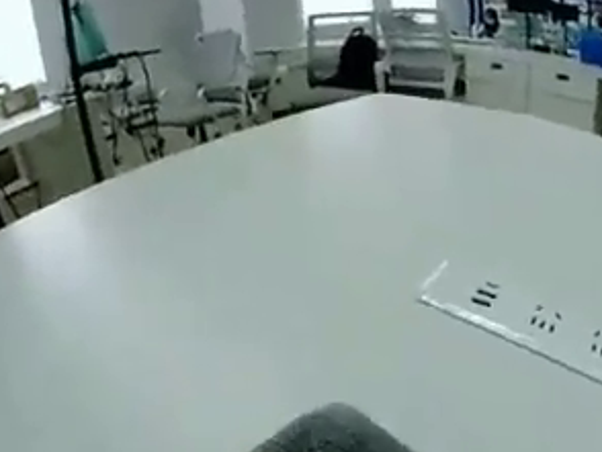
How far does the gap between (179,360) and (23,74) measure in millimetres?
4414

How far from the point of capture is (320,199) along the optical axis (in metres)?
0.409

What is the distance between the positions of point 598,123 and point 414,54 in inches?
45.90

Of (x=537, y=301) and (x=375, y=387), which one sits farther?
(x=537, y=301)

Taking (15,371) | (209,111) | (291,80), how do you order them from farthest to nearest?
(291,80), (209,111), (15,371)

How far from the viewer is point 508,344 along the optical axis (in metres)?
0.215

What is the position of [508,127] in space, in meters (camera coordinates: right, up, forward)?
(0.336, 0.168, 0.637)

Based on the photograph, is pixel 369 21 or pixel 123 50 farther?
pixel 123 50

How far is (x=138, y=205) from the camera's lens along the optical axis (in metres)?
0.444

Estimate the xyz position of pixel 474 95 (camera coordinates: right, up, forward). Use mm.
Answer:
(1040, 813, 2394)

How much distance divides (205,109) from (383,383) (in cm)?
285.4

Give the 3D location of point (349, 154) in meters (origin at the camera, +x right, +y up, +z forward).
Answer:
(0.060, 0.089, 0.530)

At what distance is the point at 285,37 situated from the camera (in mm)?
4081

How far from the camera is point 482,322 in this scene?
23.3 cm

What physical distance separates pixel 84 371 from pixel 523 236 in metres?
0.331

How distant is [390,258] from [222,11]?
13.814ft

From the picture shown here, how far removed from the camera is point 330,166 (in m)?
0.491

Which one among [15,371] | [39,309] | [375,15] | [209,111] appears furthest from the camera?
[209,111]

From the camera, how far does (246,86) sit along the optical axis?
121.32 inches

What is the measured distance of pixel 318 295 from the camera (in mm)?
270

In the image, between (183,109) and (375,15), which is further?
(183,109)

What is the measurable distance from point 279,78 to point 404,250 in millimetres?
3087

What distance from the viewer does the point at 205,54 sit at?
317.7 centimetres
